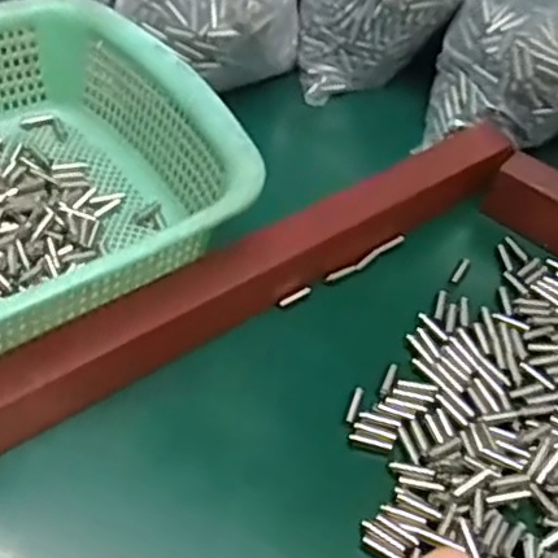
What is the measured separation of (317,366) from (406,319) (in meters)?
0.06

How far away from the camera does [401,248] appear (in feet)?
1.54

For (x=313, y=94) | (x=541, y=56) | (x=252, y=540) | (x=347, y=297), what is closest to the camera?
(x=252, y=540)

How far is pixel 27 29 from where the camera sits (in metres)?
0.46

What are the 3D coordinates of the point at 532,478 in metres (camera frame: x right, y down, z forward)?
(0.119, 0.094, 0.370)

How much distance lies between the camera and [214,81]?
514 mm

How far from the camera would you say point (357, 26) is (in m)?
0.53

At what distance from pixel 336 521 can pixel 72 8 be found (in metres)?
0.32

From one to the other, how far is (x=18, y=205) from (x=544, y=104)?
0.33 m

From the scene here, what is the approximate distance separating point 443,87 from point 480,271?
0.15 metres

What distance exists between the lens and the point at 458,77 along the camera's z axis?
0.52 meters

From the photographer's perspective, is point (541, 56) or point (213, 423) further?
point (541, 56)

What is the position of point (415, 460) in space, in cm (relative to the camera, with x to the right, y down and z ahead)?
(6.5, 8.7, 37.2)

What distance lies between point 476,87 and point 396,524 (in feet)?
0.99

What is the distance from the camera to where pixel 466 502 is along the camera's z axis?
0.36m

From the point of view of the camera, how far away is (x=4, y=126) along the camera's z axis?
47.9cm

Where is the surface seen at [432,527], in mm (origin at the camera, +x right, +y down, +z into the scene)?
(68, 111, 348)

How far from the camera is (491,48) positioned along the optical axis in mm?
496

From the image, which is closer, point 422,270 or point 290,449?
point 290,449

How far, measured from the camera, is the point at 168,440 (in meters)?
0.37

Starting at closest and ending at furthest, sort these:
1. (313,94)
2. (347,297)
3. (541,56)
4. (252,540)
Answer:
(252,540), (347,297), (541,56), (313,94)

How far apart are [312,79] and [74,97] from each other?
17.5 cm
